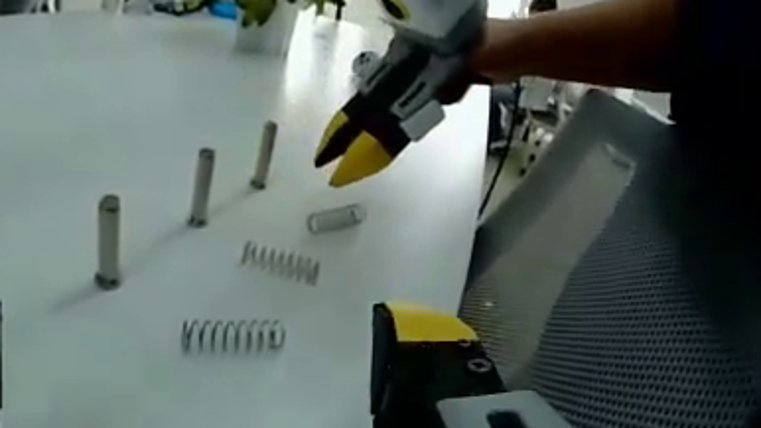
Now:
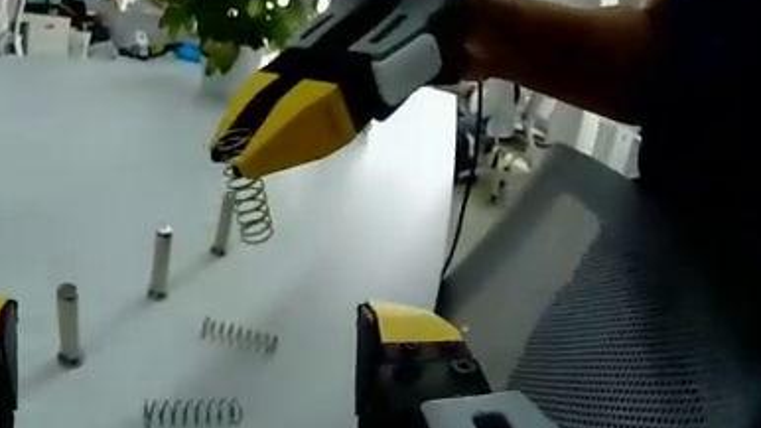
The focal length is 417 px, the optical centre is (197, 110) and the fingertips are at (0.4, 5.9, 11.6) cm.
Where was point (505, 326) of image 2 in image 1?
[541, 272]
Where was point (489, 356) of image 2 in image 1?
[523, 307]
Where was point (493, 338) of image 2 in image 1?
[528, 287]
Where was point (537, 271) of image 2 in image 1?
[570, 220]
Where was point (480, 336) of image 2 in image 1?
[515, 288]
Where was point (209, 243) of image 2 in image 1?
[249, 176]
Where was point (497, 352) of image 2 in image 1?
[532, 300]
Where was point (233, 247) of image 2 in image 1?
[273, 181]
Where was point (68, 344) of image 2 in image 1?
[107, 262]
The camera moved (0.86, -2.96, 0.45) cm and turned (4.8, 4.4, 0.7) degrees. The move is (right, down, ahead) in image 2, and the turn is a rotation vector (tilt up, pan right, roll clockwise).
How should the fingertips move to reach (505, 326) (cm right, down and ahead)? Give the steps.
Match in image 1: (541, 272)
Lens distortion: too large to triangulate
Depth by eye: about 19.8 cm
Right of the camera: about 21.1 cm
Down from the camera: about 14.8 cm
From the fingertips = (right, down, depth) - fingertips = (21.1, 14.8, 19.8) - (0.4, 5.9, 11.6) = (20.7, 8.9, 8.2) cm
Between the fingers? no
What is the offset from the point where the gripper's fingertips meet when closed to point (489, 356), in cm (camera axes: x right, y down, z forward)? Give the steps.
Match in image 1: (523, 307)
Lens distortion: too large to triangulate
Depth by eye: about 18.9 cm
Right of the camera: about 19.4 cm
Down from the camera: about 16.3 cm
From the fingertips = (right, down, depth) - fingertips = (19.4, 16.3, 18.9) - (0.4, 5.9, 11.6) = (19.0, 10.4, 7.3) cm
Between the fingers? no
